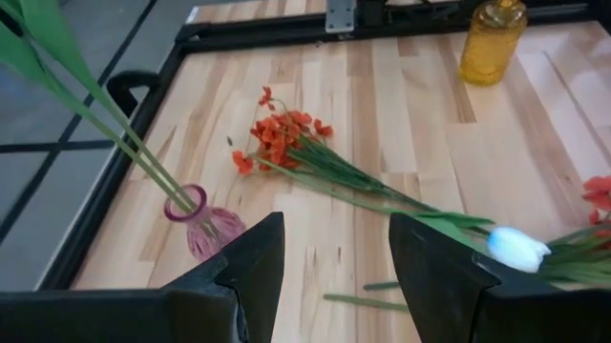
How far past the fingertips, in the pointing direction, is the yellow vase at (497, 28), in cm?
33.2cm
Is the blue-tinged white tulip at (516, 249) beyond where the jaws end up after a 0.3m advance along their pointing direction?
No
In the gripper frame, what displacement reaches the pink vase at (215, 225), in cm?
Left by 9.9cm, down by 8.9cm, forward by 16.0cm
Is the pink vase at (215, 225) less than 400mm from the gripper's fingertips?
Yes
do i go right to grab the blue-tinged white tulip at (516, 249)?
Yes
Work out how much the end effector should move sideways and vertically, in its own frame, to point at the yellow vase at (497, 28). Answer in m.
Right by 0.228m, up by 0.098m
